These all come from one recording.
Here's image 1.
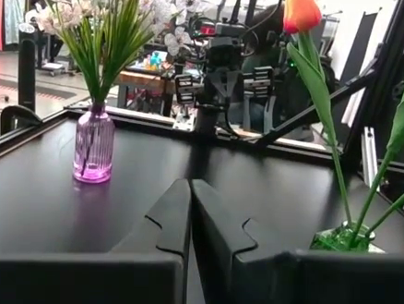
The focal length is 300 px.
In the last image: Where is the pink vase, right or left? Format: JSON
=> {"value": "left"}
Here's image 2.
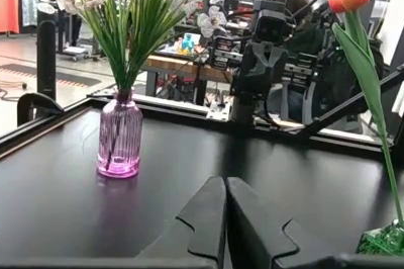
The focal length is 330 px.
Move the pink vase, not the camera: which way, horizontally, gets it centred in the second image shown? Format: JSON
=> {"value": "right"}
